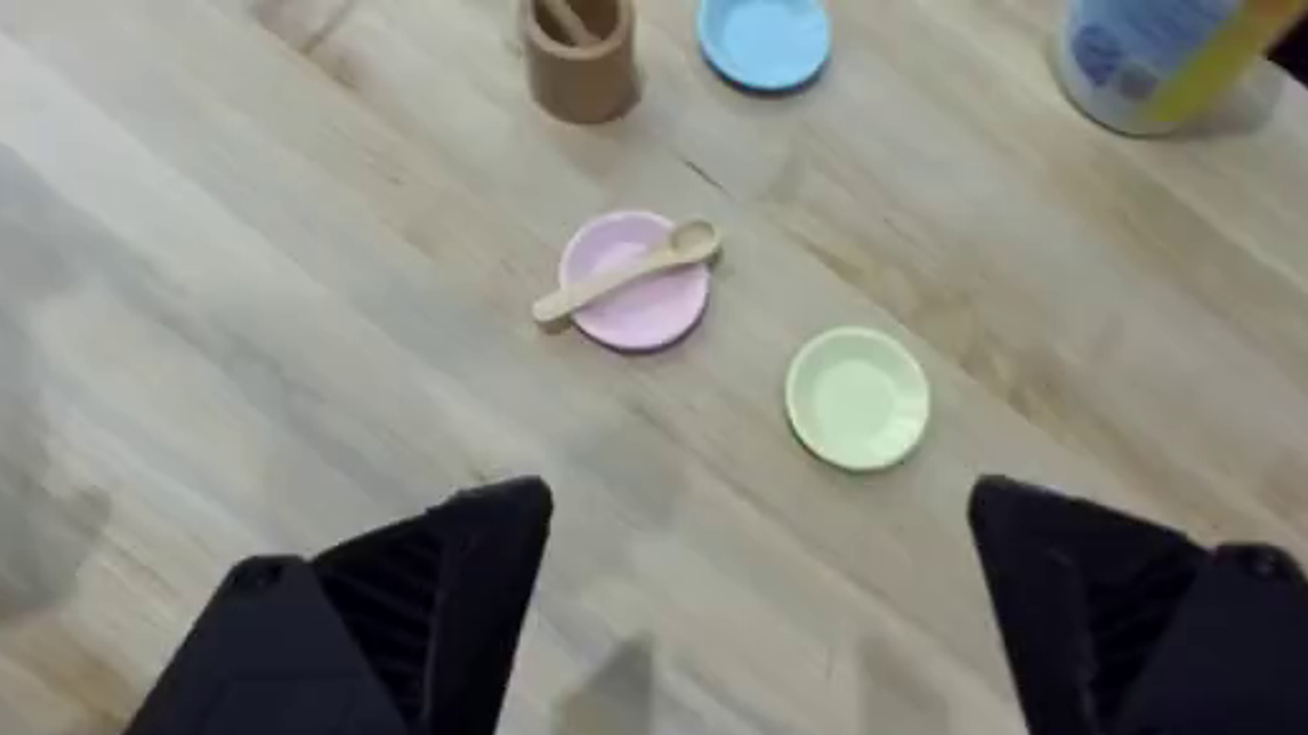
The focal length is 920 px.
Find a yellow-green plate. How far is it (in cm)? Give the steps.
Position in the image: (857, 400)
Edges: (784, 399), (930, 399)
Size in pixels = 930 - 784 = 146 px
True size ~ 8.1 cm
Distance from the camera = focal length * true size / size in pixels = 920 * 8.1 / 146 = 51.0 cm
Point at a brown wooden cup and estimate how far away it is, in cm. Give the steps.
Position in the image: (582, 59)
Edges: (526, 61), (635, 61)
Size in pixels = 635 - 526 = 109 px
True size ~ 5.6 cm
Distance from the camera = focal length * true size / size in pixels = 920 * 5.6 / 109 = 47.3 cm
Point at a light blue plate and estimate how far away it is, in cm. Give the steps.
Position in the image: (763, 39)
Edges: (700, 47), (832, 47)
Size in pixels = 832 - 700 = 132 px
True size ~ 7.7 cm
Distance from the camera = focal length * true size / size in pixels = 920 * 7.7 / 132 = 53.7 cm
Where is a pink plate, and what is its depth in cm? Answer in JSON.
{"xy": [660, 309], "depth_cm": 49.4}
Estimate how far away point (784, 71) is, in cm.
54.0
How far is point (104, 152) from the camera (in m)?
0.478
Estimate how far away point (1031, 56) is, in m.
0.577
